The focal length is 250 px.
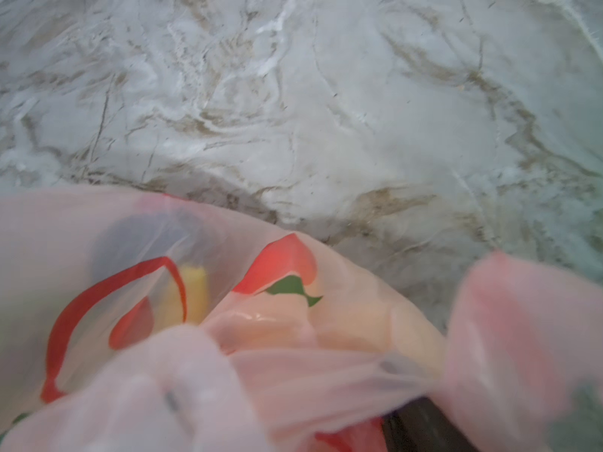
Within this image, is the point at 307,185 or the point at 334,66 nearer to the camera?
the point at 307,185

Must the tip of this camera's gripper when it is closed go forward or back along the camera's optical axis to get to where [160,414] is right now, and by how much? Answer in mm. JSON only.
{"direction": "back", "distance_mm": 29}

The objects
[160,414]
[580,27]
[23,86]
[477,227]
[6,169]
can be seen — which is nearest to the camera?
[160,414]

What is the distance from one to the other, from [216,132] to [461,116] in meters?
0.197

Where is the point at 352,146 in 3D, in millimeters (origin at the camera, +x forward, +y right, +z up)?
(200, 40, 59)

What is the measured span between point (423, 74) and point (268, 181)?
151 mm

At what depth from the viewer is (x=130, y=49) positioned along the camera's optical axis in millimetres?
249

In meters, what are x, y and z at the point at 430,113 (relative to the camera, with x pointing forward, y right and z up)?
(0.200, 0.100, 0.082)

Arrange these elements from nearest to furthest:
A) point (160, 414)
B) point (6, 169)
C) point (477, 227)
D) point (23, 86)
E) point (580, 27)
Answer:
point (160, 414) < point (477, 227) < point (580, 27) < point (6, 169) < point (23, 86)

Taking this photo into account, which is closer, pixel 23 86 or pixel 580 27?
pixel 580 27

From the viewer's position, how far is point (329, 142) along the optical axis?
0.666 ft

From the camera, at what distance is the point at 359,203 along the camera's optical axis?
0.189m

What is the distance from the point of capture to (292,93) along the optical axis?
217mm

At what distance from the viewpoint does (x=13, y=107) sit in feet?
0.811

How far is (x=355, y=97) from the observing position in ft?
0.690

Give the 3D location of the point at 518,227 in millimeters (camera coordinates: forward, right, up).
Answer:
(174, 145, -1)

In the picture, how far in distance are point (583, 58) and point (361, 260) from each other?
22.5 centimetres

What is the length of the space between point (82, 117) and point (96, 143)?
0.034m

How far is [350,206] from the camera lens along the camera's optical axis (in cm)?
18.9

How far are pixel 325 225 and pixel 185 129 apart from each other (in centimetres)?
14.7

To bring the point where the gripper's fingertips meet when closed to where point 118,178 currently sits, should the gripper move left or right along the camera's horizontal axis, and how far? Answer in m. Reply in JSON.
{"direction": "left", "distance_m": 0.155}

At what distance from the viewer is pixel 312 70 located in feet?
0.724

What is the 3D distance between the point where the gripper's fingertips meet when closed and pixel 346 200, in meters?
0.122

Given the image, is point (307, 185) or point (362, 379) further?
point (307, 185)

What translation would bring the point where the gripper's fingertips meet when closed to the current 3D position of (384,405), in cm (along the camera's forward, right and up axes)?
(-2.1, 2.7, 0.1)

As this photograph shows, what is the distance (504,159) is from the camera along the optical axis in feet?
0.609
